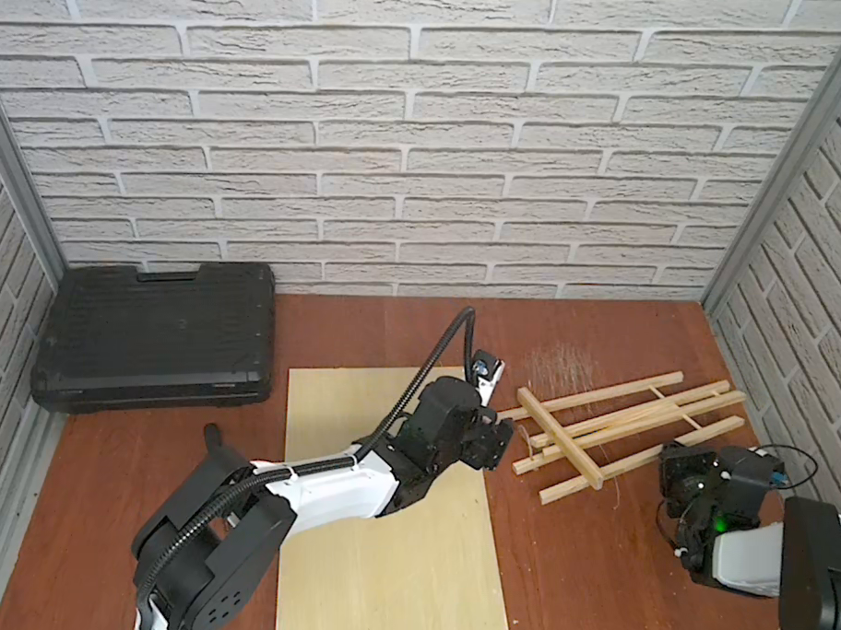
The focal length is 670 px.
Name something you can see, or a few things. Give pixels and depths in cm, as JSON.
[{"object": "black plastic tool case", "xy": [119, 340], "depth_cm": 107.3}]
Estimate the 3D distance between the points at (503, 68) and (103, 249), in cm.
72.8
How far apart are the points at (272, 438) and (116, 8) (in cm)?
62.8
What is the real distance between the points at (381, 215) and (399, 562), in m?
0.57
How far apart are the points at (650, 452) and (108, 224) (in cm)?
94.1
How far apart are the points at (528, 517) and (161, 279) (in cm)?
72.7
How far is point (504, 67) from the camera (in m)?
0.94
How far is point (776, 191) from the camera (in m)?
1.05
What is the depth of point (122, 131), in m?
1.01
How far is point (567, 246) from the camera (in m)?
1.18
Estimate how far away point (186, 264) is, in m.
1.21
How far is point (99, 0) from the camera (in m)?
0.86
